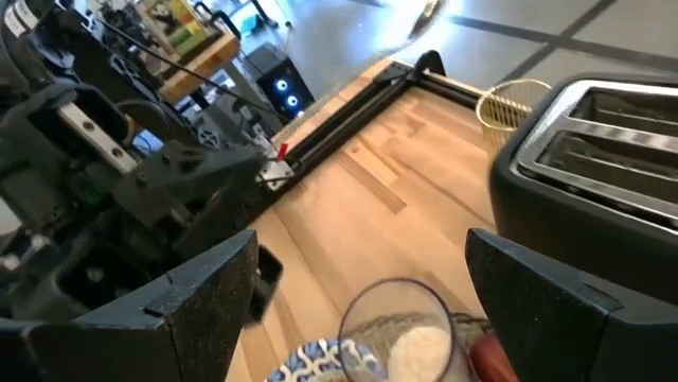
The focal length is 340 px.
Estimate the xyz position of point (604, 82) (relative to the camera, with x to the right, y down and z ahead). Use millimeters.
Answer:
(202, -80, 257)

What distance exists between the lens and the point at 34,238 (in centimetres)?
19.0

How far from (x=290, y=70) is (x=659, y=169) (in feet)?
7.319

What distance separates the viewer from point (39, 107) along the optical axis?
179mm

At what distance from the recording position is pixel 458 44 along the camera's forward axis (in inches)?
85.04

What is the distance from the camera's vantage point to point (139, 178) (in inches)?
7.56

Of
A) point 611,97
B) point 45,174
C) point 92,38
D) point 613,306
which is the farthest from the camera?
point 92,38

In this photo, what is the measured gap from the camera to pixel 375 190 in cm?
55.2

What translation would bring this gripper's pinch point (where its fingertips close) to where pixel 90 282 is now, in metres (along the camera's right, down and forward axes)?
(-0.143, 0.032, 0.074)

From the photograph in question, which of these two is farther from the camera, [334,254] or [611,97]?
[334,254]

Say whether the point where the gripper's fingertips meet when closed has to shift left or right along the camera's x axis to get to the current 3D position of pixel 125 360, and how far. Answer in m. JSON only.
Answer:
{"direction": "left", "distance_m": 0.041}

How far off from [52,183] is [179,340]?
185 mm

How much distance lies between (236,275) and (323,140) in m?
0.608

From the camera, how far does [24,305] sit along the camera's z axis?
17.0 cm

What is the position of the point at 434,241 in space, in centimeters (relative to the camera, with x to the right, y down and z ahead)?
(12.7, 6.9, 44.5)

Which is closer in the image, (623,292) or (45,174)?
(623,292)

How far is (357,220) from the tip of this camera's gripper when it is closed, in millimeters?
424

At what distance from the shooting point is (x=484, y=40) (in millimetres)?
2044

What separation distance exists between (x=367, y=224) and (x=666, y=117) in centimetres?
35.4

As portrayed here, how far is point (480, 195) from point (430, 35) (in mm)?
2230

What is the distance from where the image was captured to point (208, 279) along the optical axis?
0.239 ft

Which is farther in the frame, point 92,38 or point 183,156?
point 92,38

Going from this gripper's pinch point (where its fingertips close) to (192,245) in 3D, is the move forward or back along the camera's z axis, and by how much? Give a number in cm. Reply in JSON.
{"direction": "forward", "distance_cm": 9.7}

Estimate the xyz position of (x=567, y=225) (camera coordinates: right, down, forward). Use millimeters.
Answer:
(152, 25, 224)

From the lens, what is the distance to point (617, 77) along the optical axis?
0.833 feet

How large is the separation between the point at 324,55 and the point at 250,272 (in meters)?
3.119

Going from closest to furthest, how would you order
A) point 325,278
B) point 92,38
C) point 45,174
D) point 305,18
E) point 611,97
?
1. point 45,174
2. point 611,97
3. point 92,38
4. point 325,278
5. point 305,18
